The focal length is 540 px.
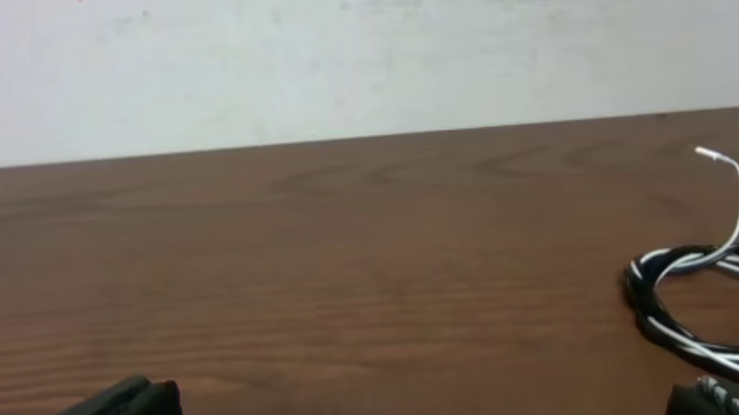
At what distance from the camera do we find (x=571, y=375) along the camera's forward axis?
0.983 ft

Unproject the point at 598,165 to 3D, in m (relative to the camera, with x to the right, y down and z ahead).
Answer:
(0.225, -0.041, 0.513)

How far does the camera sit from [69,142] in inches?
23.05

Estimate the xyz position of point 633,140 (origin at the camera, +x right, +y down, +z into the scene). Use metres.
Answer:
(0.283, -0.072, 0.556)

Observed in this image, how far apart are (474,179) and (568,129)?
0.162 metres

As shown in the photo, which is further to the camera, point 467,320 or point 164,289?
point 164,289

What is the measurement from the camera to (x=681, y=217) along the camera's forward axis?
42.8 centimetres

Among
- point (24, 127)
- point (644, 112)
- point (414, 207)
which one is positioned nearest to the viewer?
point (414, 207)

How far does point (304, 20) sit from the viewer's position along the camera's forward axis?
0.537 m

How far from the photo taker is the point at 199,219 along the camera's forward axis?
0.484m

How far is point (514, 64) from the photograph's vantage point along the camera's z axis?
22.63 inches

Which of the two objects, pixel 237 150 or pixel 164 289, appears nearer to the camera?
pixel 164 289

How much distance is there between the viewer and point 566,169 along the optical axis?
1.688ft

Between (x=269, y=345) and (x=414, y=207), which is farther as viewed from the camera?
(x=414, y=207)

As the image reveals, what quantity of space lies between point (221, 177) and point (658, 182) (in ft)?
1.369

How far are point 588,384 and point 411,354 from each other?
10.4 cm

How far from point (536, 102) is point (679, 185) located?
0.617ft

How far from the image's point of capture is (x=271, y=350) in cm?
33.9

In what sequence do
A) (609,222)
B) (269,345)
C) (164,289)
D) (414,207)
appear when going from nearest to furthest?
1. (269,345)
2. (164,289)
3. (609,222)
4. (414,207)

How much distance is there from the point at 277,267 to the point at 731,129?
0.517 m

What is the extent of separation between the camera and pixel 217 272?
1.359ft

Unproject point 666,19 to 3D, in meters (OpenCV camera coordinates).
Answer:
(0.326, -0.208, 0.566)

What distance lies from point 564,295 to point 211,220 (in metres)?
0.298
